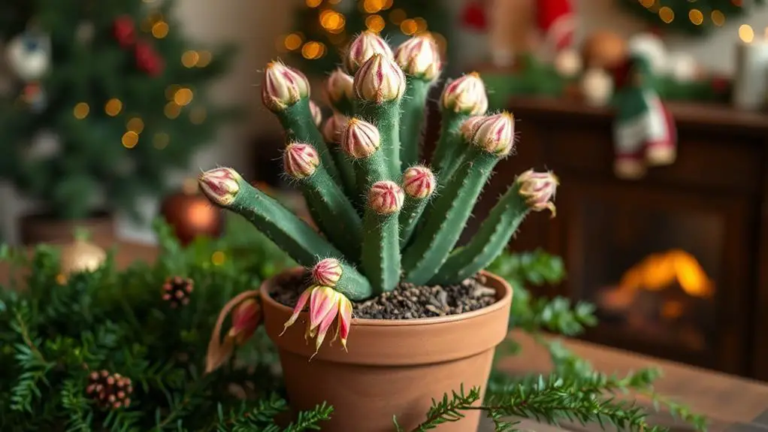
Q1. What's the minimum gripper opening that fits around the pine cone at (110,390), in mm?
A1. Around 30 mm across.

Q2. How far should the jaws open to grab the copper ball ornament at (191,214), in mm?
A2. About 82 mm across.

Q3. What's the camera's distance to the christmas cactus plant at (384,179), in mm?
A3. About 841 mm.

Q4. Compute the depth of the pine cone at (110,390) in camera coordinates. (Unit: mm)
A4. It's 902 mm away.

